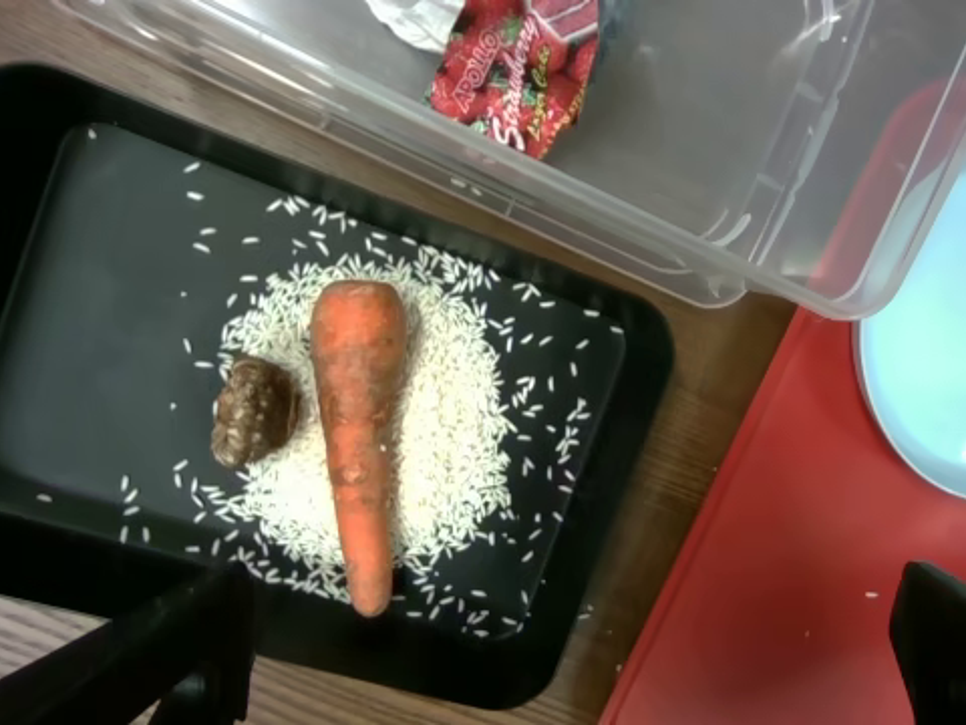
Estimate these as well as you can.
1. Tell me how far the end effector's fingertips are from the black tray @ (37, 240).
[1] 1101 mm [2] 2181 mm [3] 556 mm [4] 281 mm
4
2. Tell me how far the end effector's fingertips are from the carrot @ (355, 436).
[1] 105 mm [2] 186 mm [3] 330 mm [4] 59 mm
2
3. Tell me how far the end effector's fingertips are from the wrapper @ (510, 73).
[1] 417 mm [2] 122 mm [3] 771 mm [4] 225 mm
4
